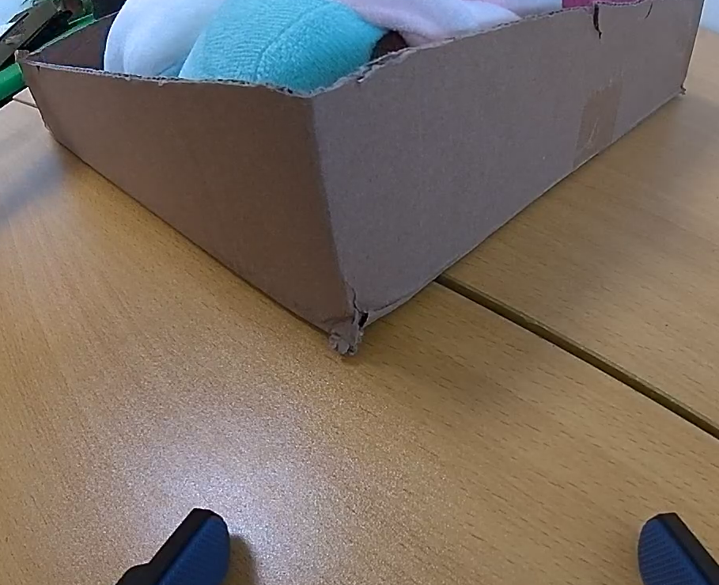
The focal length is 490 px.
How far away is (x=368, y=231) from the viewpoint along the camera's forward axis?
0.419ft

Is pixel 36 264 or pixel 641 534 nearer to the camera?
pixel 641 534

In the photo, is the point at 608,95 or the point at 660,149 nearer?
the point at 608,95

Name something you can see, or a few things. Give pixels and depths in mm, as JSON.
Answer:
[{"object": "box", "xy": [429, 141], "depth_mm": 125}]

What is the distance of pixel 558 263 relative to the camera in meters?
0.17

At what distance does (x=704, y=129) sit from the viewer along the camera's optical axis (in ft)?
0.85

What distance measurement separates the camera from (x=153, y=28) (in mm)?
225

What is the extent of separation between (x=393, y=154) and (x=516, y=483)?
3.52 inches

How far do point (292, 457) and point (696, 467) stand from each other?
0.12 meters

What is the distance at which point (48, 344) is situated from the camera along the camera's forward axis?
181 mm

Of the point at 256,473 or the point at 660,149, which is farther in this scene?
the point at 660,149

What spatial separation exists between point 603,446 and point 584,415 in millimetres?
11

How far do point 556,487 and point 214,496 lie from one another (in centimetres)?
9.3

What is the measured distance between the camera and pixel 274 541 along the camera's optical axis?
0.11 m

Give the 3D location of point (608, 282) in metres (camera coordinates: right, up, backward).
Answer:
(0.090, 0.006, -0.162)

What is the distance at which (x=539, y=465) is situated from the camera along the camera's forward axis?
11.7cm

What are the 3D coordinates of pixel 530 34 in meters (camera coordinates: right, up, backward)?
(0.049, 0.082, -0.129)

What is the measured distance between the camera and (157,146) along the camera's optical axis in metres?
0.17
